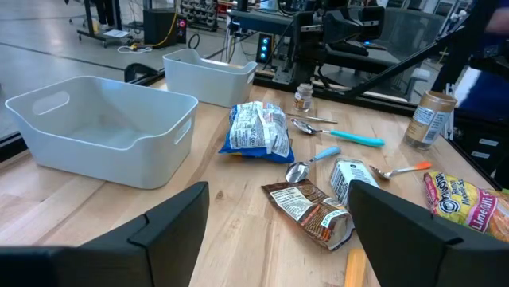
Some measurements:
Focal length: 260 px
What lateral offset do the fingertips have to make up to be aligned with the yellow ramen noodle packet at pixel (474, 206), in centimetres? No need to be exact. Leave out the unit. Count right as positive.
26

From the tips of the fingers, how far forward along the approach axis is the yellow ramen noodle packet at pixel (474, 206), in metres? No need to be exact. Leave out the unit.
0.17

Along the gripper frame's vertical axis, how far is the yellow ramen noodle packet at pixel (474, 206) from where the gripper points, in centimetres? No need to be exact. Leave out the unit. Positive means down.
12

